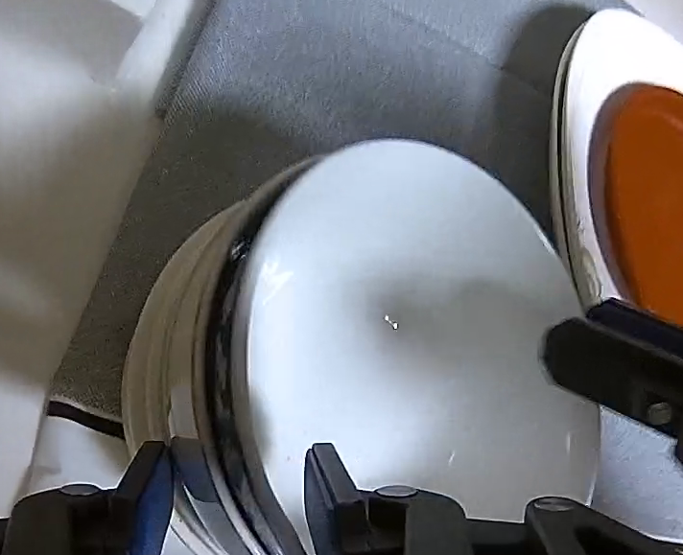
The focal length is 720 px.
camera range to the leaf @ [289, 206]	No leaf visible.
